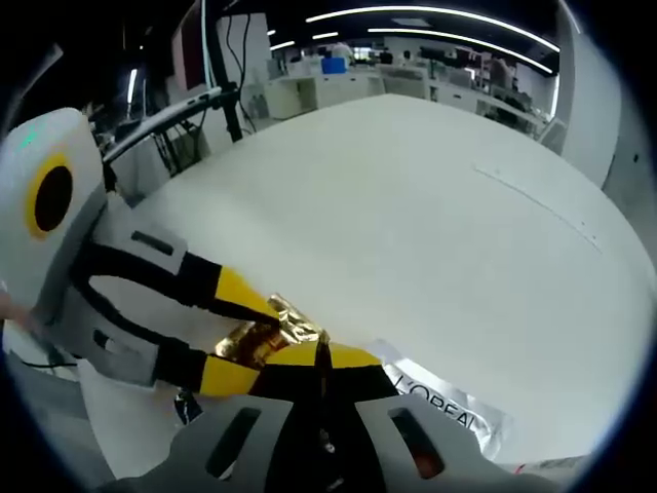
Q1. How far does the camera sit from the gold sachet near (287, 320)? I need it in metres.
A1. Approximately 0.137 m

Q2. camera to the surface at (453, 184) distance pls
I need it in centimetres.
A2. Approximately 23.0 cm

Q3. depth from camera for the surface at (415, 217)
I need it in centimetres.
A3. Approximately 19.4 cm

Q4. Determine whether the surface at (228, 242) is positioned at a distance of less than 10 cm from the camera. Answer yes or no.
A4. No

